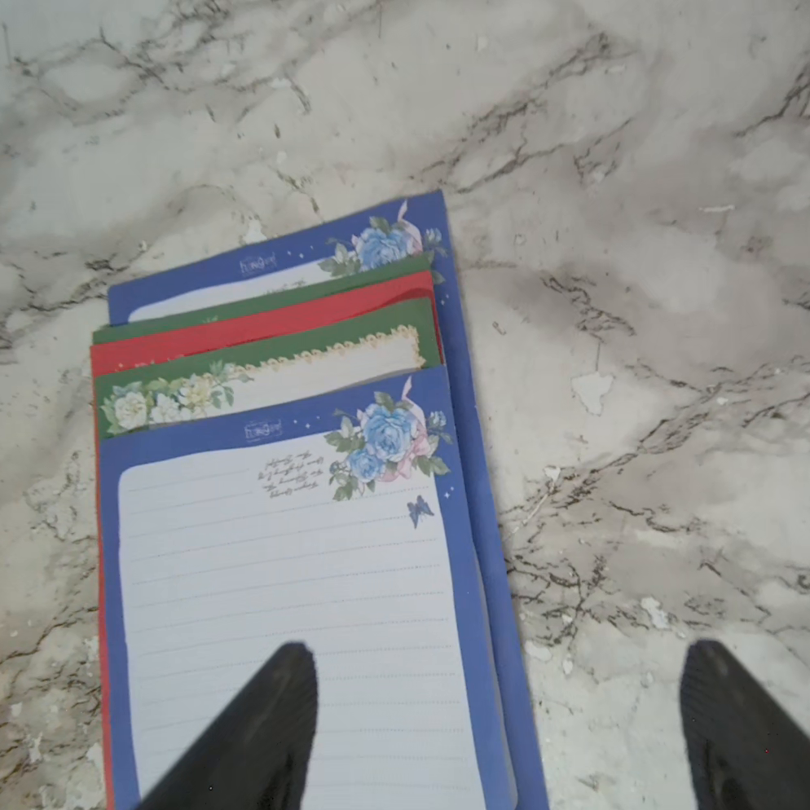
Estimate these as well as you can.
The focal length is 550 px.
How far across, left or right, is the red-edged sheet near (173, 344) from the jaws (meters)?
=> 0.146 m to the left.
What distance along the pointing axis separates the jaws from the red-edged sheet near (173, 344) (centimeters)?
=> 16.7 cm more.
